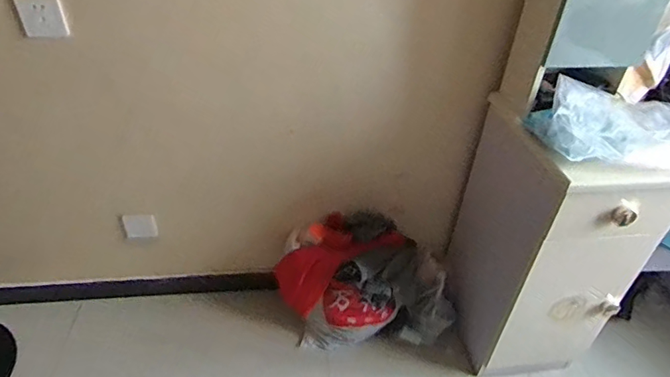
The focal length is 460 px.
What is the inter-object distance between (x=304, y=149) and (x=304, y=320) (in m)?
0.557

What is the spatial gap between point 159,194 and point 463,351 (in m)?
1.109

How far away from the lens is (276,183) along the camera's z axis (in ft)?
5.171

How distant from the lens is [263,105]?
1.466m

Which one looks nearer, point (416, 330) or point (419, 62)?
point (419, 62)

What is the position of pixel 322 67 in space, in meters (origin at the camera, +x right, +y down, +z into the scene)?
(-0.040, -0.374, 1.408)

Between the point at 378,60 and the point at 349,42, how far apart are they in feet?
0.332

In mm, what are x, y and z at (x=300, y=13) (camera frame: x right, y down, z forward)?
(-101, -509, 1328)

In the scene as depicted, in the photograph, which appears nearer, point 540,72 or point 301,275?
point 540,72

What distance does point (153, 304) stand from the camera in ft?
5.368

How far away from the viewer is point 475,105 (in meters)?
1.288

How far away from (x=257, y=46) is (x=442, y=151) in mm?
644

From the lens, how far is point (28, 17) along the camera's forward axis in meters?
1.040

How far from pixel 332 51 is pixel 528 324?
958 mm

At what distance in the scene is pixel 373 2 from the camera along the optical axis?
1282 millimetres

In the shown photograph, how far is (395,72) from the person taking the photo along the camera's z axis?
1356mm

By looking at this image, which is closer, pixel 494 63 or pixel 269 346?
pixel 494 63

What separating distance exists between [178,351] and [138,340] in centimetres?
14.5

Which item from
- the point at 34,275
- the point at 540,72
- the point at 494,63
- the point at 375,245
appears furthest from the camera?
the point at 34,275

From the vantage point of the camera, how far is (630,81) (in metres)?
1.088

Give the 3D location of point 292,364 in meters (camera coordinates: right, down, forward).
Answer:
(-0.143, 0.585, 1.520)

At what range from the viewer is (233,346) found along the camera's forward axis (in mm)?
1610

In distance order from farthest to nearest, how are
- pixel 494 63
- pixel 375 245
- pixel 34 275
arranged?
pixel 34 275 → pixel 375 245 → pixel 494 63
